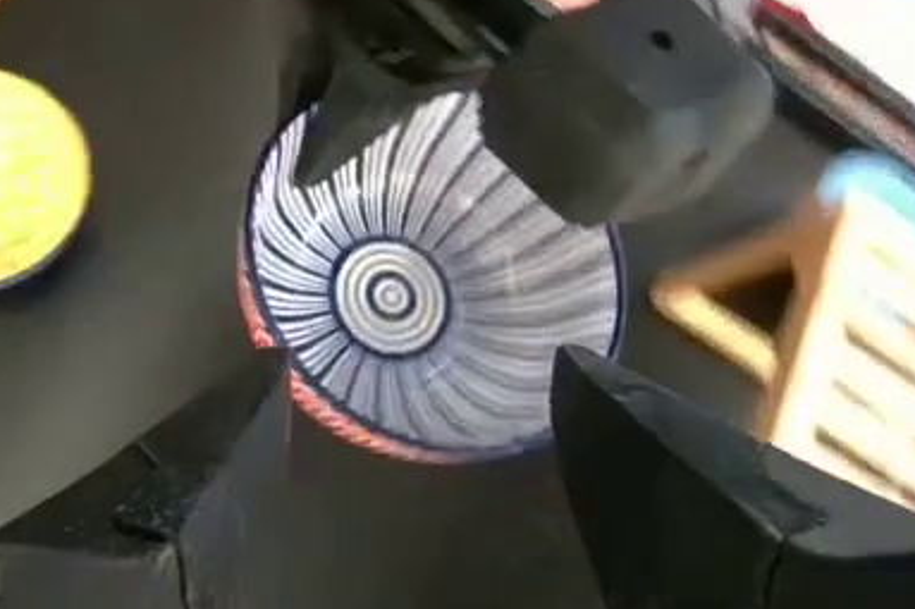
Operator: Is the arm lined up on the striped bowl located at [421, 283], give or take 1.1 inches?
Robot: nope
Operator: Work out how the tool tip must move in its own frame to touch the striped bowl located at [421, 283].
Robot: right by 0.3 inches; down by 1.9 inches; forward by 6.1 inches
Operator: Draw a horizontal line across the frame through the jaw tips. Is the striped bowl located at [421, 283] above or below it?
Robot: above
